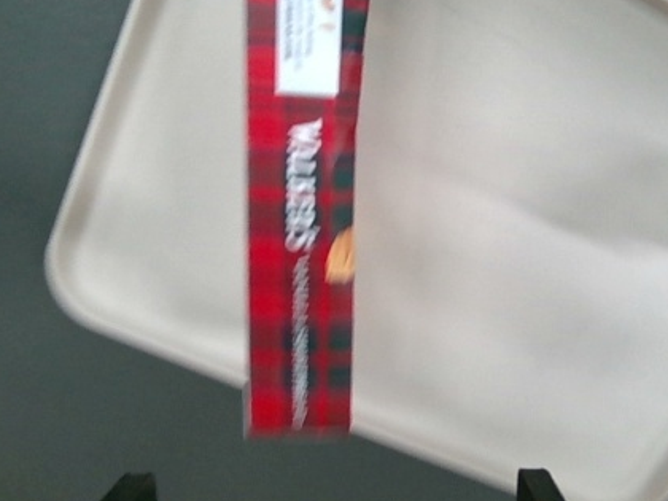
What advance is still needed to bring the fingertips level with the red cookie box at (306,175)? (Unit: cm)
6.3 centimetres
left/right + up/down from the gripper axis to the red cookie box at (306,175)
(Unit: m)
left 0.012 metres and up 0.078 metres
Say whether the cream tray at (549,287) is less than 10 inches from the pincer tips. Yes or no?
yes
